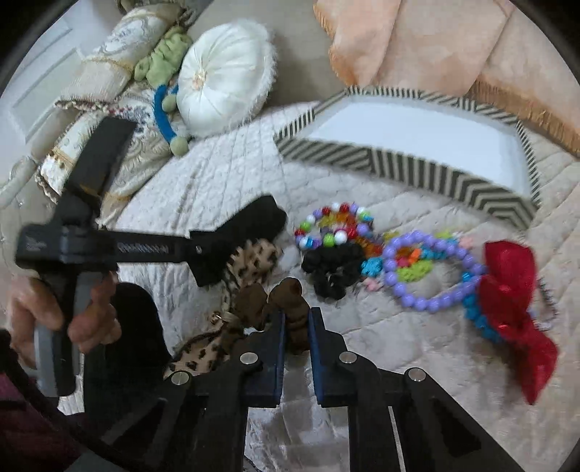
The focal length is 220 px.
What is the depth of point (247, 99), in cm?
41.1
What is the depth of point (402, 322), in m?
0.122
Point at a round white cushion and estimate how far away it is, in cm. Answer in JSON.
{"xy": [226, 76], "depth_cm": 38.0}
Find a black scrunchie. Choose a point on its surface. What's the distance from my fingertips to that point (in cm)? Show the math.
Where the fingertips would meet: at (293, 319), depth ≈ 12.9 cm
Black scrunchie: at (335, 268), depth ≈ 14.4 cm
Ahead = object depth − fingertip depth = 14.4 − 12.9 = 1.5 cm
Right of the fingertips ≈ 2.7 cm
Down from the fingertips ≈ -3.0 cm
Straight-line distance = √(ahead² + right² + down²) = √(1.5² + 2.7² + (-3.0)²) = 4.3 cm
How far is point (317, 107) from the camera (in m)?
0.290
